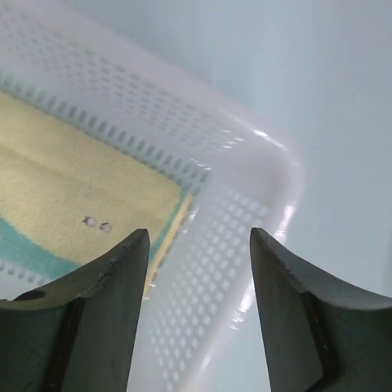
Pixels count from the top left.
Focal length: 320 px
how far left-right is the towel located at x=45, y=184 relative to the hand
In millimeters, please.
Left by 131 millimeters.
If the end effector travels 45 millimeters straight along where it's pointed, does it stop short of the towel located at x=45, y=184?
Yes.
